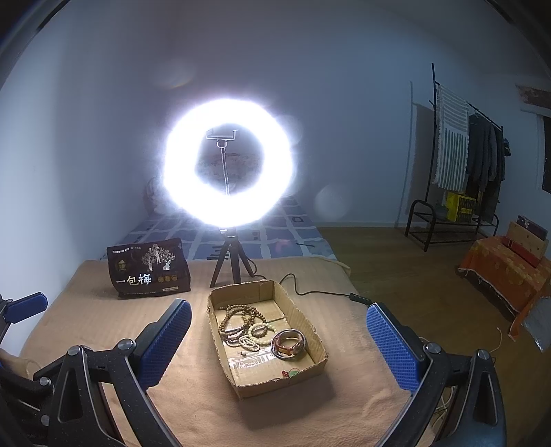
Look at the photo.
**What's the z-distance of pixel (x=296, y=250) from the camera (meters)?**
~0.816 meters

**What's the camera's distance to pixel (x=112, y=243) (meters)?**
~0.806 meters

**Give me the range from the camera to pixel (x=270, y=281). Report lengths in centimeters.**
~51.7 centimeters

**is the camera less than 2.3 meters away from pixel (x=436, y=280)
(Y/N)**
Y

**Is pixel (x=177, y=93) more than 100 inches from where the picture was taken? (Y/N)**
N

